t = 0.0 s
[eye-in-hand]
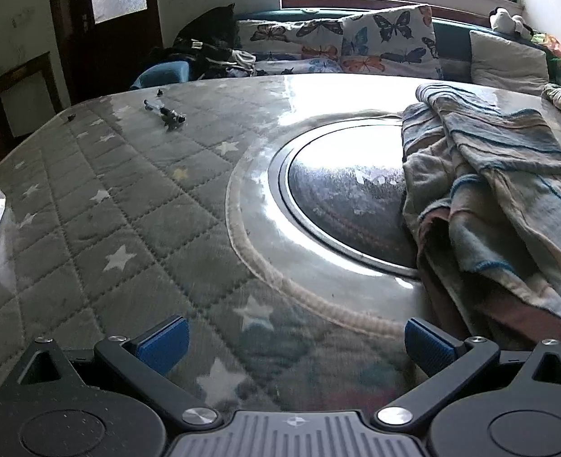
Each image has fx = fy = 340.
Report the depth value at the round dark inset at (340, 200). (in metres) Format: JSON {"answer_m": 0.257}
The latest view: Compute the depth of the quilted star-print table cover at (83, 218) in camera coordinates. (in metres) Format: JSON {"answer_m": 0.250}
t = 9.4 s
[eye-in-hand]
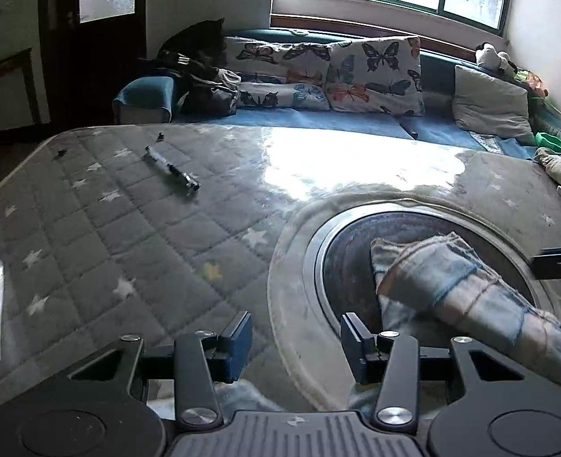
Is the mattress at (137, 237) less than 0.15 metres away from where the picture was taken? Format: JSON {"answer": false}
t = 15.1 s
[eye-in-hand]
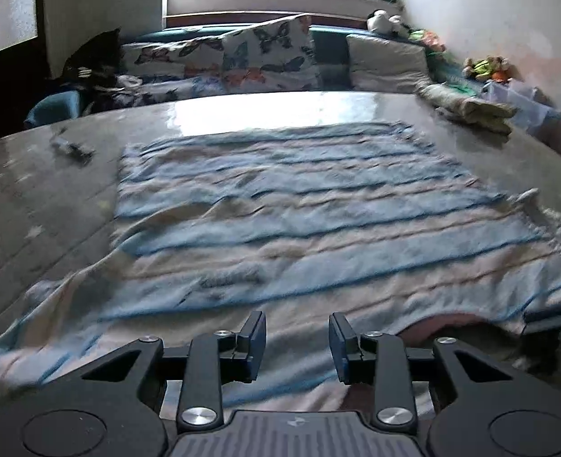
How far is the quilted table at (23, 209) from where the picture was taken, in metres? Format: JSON {"answer_m": 0.312}
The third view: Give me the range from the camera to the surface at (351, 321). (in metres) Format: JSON {"answer_m": 0.211}
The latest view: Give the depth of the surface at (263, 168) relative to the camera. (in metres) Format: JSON {"answer_m": 0.373}
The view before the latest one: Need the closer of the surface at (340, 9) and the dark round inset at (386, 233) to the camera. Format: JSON {"answer": "dark round inset at (386, 233)"}
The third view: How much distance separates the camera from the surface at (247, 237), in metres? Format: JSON {"answer_m": 0.278}
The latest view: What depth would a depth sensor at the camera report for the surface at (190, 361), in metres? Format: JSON {"answer_m": 0.090}
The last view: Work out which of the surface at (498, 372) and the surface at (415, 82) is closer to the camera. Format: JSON {"answer": "surface at (498, 372)"}
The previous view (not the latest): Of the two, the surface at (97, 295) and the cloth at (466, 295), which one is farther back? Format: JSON {"answer": "surface at (97, 295)"}
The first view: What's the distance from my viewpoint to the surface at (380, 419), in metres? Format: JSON {"answer_m": 0.058}
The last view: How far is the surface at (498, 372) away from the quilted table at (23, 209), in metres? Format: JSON {"answer_m": 0.442}
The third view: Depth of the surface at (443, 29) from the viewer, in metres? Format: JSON {"answer_m": 2.116}
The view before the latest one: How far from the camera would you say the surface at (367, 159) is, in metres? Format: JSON {"answer_m": 0.483}
